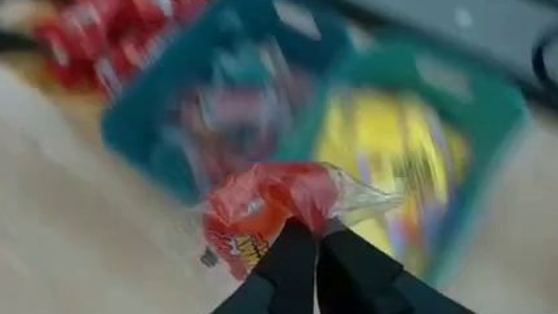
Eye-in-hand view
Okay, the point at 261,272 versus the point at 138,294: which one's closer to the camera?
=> point at 261,272
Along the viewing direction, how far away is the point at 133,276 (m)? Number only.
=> 0.356
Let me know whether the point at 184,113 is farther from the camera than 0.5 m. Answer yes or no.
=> no
